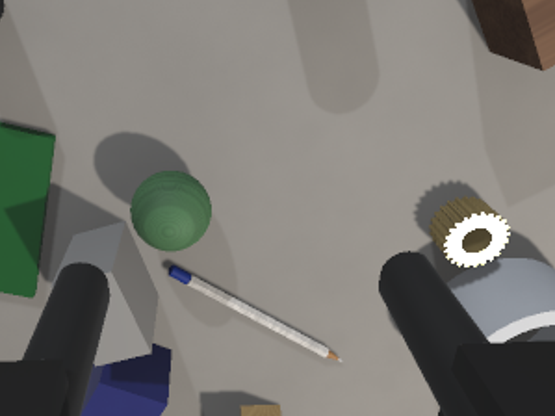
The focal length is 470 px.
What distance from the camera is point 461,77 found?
25.5 centimetres

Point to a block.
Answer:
(125, 290)

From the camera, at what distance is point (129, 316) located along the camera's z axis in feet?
0.787

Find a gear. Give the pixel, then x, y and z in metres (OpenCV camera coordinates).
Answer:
(463, 220), at (0.099, 0.006, 0.276)

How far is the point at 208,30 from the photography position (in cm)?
22.3

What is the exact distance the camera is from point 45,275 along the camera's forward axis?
277 mm

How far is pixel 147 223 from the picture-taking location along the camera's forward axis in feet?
0.737

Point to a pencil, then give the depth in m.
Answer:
(249, 311), 0.305 m

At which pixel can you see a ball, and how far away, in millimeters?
(171, 210), 223 millimeters

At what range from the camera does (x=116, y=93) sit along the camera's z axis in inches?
9.05

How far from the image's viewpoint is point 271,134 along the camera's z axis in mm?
254

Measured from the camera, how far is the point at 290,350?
335 mm
